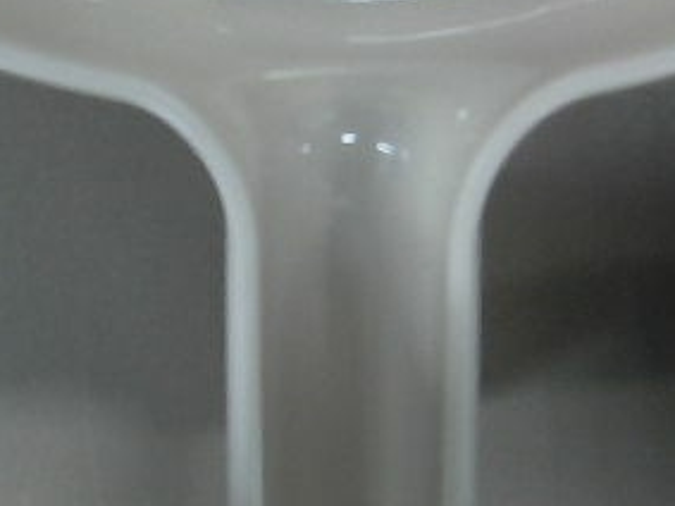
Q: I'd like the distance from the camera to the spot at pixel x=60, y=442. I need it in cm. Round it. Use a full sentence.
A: The spot at pixel x=60, y=442 has a depth from the camera of 21 cm.
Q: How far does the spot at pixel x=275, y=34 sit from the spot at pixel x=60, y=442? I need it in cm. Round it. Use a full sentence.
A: distance from the spot at pixel x=60, y=442 to the spot at pixel x=275, y=34 is roughly 9 cm
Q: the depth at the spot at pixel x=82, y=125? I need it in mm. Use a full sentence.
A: The distance between the lens and the spot at pixel x=82, y=125 is 197 mm.
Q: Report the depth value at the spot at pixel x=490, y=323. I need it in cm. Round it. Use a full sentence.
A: In camera coordinates, the spot at pixel x=490, y=323 has a depth of 21 cm.
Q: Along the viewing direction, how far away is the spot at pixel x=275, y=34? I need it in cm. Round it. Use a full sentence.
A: The spot at pixel x=275, y=34 appears at a camera distance of 19 cm.
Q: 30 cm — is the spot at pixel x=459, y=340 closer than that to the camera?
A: Yes
